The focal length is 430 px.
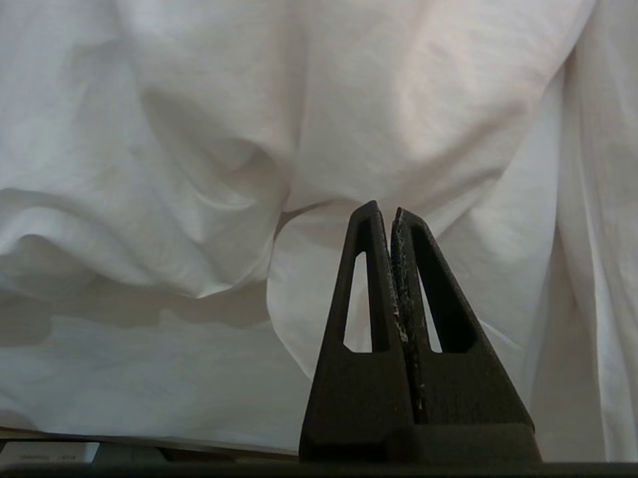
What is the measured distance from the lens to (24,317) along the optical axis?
12.63 inches

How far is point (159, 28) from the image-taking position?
0.131 m

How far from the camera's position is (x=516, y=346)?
18.8cm

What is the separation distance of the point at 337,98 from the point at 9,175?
5.38 inches

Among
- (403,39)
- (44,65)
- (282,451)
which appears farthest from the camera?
(282,451)

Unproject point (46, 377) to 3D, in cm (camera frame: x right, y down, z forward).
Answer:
(-22.0, 11.3, 36.3)

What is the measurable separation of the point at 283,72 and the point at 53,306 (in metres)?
0.259

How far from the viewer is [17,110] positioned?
177mm

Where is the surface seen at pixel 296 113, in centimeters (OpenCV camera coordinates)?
(-0.7, -4.2, 14.3)

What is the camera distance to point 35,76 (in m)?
0.176

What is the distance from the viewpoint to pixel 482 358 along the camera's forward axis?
77 millimetres

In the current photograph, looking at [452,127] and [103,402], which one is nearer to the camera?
[452,127]

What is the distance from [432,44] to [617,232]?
9.2 cm

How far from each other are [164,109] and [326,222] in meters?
0.075

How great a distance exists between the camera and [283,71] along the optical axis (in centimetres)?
13.6

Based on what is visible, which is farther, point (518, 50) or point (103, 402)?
point (103, 402)

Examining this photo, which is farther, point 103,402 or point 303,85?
point 103,402

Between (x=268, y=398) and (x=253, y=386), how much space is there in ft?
0.049

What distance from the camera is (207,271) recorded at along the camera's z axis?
0.195m

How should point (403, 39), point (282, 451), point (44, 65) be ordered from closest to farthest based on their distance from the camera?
point (403, 39), point (44, 65), point (282, 451)

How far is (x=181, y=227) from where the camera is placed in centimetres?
17.7

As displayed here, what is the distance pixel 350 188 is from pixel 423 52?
0.050m

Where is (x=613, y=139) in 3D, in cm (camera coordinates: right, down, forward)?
(10.8, -3.7, 14.4)
